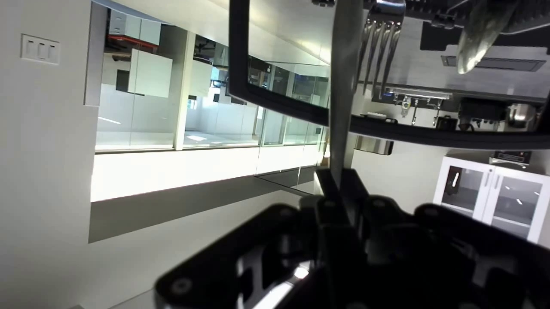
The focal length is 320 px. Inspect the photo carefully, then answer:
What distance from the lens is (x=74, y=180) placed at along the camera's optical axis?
1890mm

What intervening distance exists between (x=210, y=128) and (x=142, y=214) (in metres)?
3.34

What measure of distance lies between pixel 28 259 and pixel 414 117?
3.18 metres

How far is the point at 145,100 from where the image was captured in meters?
4.70

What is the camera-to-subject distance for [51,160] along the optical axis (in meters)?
1.76

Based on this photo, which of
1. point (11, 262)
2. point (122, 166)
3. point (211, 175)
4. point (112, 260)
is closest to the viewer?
point (11, 262)

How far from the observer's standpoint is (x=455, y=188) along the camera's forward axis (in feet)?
9.06

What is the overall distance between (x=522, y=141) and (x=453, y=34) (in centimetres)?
33.4

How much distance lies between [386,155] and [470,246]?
3342 mm

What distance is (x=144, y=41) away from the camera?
4.49m

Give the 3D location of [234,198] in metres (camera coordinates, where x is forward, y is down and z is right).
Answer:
(3.448, 0.476, -0.466)

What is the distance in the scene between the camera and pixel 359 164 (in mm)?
3463

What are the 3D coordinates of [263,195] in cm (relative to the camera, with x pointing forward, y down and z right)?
(373.9, 48.0, -16.4)

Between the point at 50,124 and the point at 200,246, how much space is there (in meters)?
1.67

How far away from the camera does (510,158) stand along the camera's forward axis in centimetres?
242.5

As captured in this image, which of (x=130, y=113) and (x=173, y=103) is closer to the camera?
(x=130, y=113)

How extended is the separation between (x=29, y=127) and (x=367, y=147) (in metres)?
2.83

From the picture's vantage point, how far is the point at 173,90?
504.6 cm

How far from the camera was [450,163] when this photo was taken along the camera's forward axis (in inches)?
109.70

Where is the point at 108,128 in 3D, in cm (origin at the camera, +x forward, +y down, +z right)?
(436.5, -37.5, -234.5)

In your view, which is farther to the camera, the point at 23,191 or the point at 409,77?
the point at 23,191

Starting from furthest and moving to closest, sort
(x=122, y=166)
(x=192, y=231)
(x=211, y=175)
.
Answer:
(x=211, y=175) → (x=122, y=166) → (x=192, y=231)

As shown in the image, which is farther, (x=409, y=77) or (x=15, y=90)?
(x=15, y=90)
